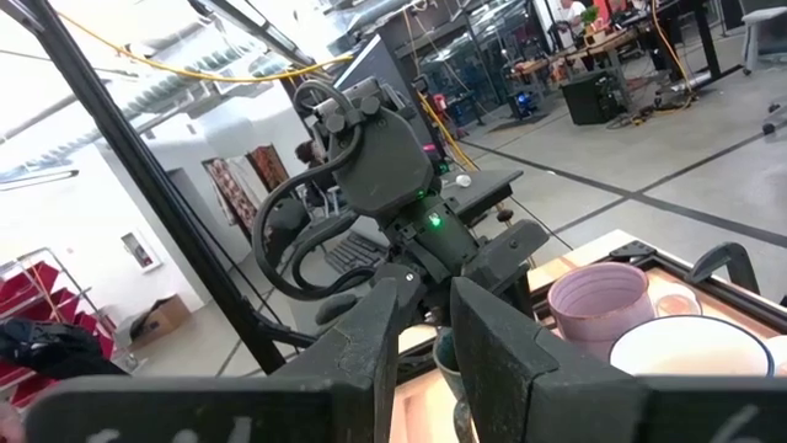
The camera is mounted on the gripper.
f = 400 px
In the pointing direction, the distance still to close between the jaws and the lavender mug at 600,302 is 24 centimetres.
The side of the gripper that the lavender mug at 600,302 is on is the right.
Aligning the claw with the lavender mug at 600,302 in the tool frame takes 20 centimetres right and 15 centimetres down.
